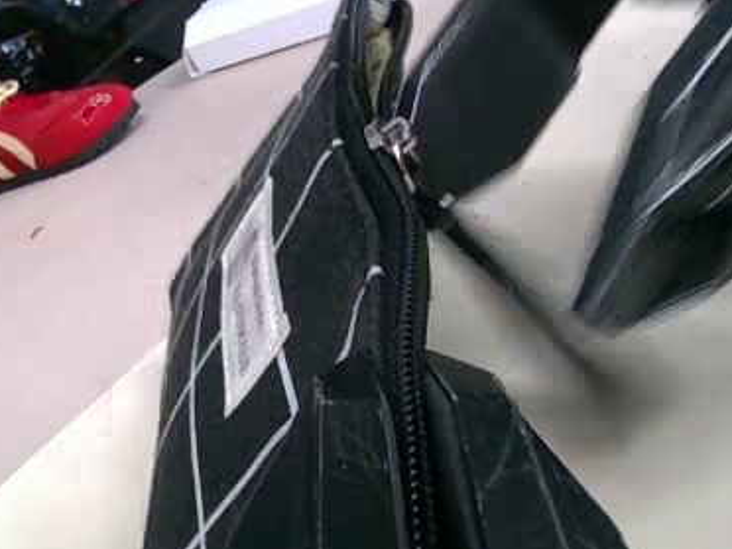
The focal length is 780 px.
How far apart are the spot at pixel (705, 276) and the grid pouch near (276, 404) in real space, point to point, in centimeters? Close to 6 cm.
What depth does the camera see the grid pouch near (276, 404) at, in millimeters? It's roughly 121 mm from the lens.
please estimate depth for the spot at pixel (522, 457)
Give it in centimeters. It's about 7 cm away.
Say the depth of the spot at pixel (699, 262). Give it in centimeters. Its depth is about 10 cm.
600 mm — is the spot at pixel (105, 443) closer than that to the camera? yes
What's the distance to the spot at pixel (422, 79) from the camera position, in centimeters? The camera is 15 cm from the spot at pixel (422, 79).
